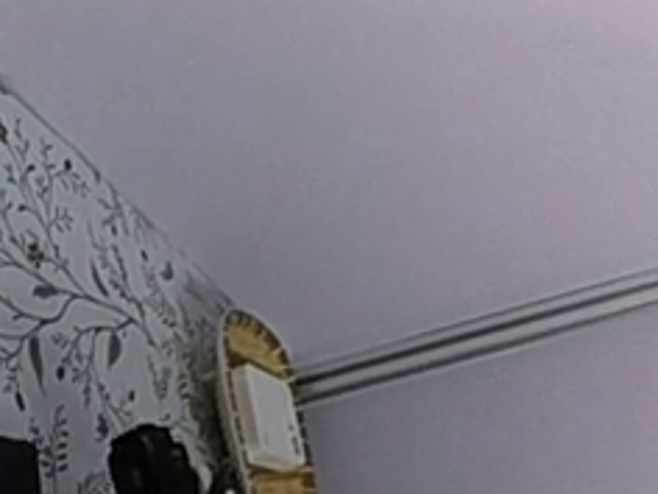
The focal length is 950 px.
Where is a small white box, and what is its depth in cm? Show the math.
Pixel: (266, 397)
Edge pixels: (259, 369), (277, 471)
Size in the image = √((277 - 259)² + (471 - 369)²) = 104 px
Real size ≈ 8.0 cm
Depth = focal length × real size / size in the image = 950 × 8.0 / 104 = 73.1 cm
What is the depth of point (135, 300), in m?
0.639
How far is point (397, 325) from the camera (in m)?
0.935
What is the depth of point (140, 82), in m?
0.561
